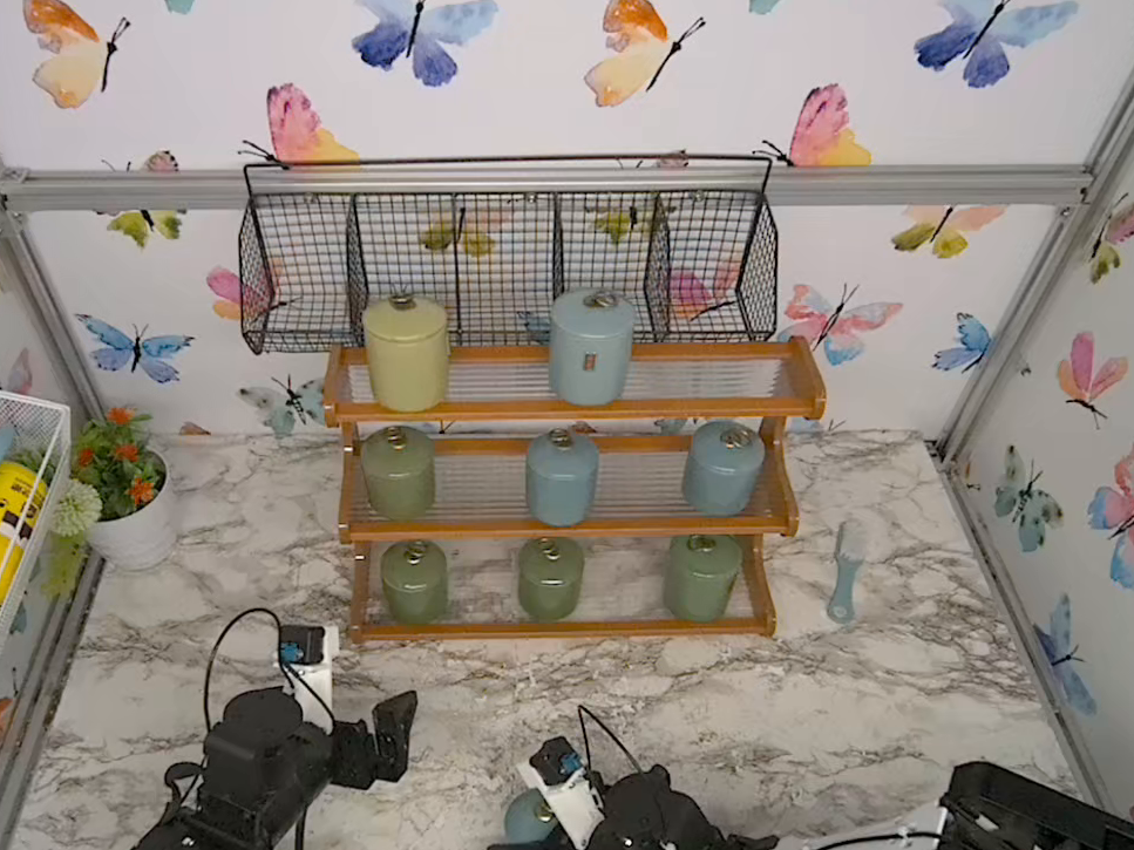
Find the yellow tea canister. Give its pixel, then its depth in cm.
(408, 335), 80.9 cm
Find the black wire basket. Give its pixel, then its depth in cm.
(691, 243), 99.0 cm
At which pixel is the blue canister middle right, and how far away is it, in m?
(721, 464), 0.916 m
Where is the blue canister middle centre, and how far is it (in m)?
(562, 463), 0.914 m
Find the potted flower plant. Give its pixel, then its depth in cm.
(117, 502), 103.3 cm
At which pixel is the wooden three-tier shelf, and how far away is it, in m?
(514, 489), 0.961 m
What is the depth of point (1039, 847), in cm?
52.0
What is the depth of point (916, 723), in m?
0.974
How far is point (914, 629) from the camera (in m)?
1.050
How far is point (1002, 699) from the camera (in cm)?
98.6
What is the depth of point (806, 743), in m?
0.963
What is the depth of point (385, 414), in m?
0.863
